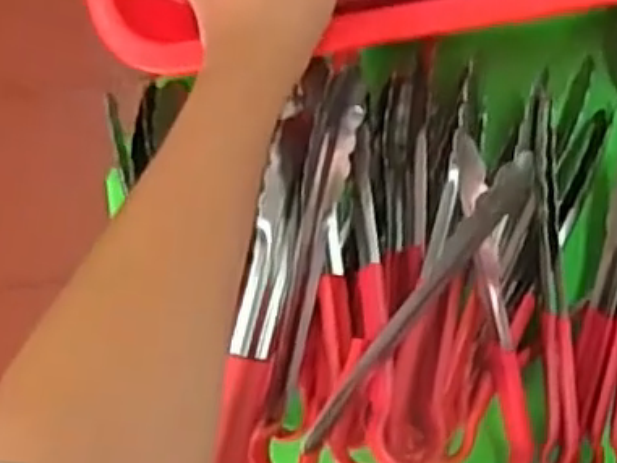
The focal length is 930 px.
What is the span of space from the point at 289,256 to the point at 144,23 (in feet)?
0.530

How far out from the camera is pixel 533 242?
519mm

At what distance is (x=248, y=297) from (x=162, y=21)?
6.97 inches

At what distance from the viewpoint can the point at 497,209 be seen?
1.449ft

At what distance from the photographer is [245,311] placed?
0.490 m

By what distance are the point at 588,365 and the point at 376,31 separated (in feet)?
0.741

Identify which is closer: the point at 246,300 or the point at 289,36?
the point at 289,36

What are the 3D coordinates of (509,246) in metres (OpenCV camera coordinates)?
(0.118, 0.009, 0.538)

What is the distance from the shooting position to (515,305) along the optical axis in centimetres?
52.5

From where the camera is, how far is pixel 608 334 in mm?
513

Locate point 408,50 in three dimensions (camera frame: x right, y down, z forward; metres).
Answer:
(0.059, -0.105, 0.543)

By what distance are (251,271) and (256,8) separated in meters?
0.135

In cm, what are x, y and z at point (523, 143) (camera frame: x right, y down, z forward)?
(11.7, -4.8, 49.9)

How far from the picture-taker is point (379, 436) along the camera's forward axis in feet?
1.580

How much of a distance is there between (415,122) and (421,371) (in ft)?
0.465

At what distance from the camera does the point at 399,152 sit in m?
0.529

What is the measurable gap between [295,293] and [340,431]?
0.081m

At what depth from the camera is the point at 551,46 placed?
1.775ft

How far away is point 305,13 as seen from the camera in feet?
1.467
